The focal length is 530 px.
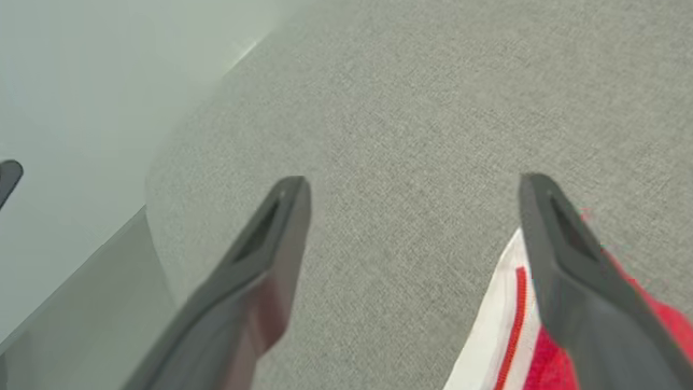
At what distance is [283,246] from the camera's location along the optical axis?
0.292 ft

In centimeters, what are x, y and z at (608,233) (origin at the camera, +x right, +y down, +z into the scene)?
(11.5, 1.7, 22.7)

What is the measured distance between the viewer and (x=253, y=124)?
440 mm

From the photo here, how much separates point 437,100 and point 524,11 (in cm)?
8.3

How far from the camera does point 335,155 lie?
1.174 ft

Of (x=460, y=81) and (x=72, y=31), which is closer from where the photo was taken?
(x=460, y=81)

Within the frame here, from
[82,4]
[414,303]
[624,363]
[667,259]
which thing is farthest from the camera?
[82,4]

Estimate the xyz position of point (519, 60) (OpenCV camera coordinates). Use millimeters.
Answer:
(104, -81, 308)

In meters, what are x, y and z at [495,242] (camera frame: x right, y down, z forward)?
(0.072, 0.023, 0.257)

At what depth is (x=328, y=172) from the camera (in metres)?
0.35

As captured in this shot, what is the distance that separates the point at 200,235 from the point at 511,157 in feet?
0.79

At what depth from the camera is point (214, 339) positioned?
0.242ft

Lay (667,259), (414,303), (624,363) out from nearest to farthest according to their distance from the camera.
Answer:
(624,363), (667,259), (414,303)

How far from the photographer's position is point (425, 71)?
1.145 ft

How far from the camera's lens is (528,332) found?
0.20m

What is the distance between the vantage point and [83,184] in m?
0.84

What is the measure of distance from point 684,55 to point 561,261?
0.758ft

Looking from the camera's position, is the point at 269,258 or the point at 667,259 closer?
the point at 269,258

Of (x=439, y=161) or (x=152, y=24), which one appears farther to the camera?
(x=152, y=24)

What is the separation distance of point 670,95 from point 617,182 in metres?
0.06

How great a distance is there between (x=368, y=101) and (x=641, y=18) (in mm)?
178

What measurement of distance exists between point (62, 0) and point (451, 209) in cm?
65.5

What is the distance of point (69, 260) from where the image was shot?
0.90m
